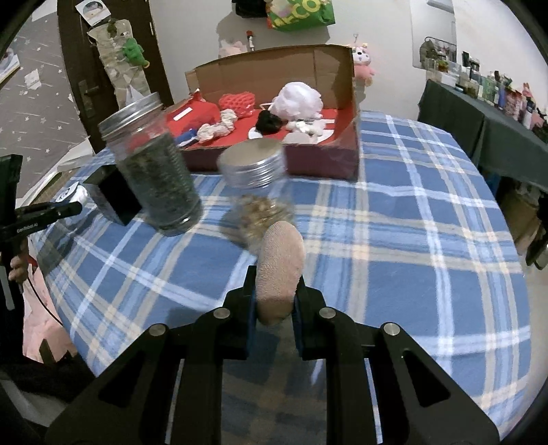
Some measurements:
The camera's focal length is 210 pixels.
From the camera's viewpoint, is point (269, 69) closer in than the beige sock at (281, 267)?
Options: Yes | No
No
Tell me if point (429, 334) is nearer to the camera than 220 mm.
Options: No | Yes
Yes
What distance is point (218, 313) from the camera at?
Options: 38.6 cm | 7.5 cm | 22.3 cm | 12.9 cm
7.5 cm
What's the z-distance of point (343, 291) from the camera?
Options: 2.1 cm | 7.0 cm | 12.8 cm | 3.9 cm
12.8 cm
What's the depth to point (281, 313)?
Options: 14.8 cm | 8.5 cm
8.5 cm
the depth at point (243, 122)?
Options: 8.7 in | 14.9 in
14.9 in
